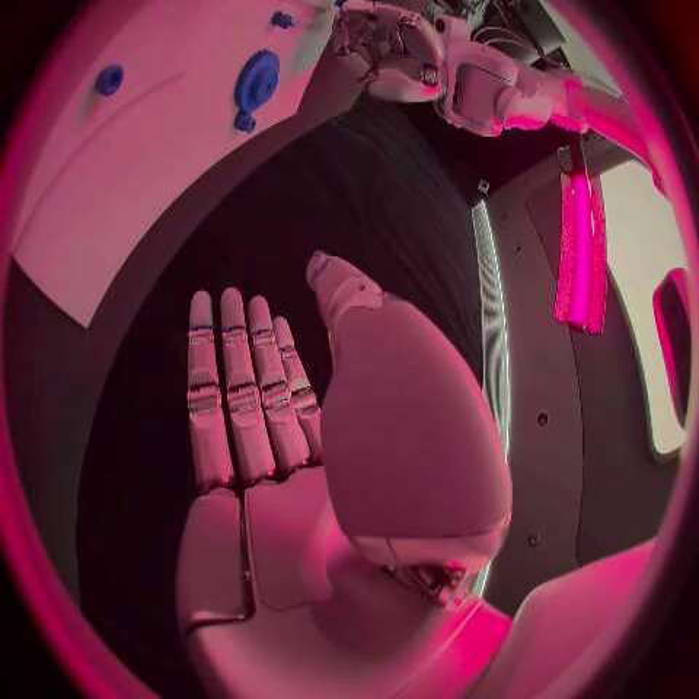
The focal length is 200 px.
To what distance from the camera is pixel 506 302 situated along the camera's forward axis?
4.372ft

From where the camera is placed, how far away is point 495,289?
56.56 inches

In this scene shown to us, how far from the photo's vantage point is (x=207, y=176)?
180 millimetres

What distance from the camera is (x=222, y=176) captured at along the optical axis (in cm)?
21.1

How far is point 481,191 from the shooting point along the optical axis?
177.0 centimetres

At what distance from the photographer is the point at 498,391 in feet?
3.868

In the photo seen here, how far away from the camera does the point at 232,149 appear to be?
175 mm

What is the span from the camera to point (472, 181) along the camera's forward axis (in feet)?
5.775

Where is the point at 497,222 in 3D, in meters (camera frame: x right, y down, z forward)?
(1.671, -1.113, 1.575)

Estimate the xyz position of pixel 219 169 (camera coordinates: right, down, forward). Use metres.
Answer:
(-0.172, -0.198, 0.193)

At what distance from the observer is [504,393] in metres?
1.151

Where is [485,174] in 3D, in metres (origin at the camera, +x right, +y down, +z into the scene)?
(1.709, -1.697, 1.628)
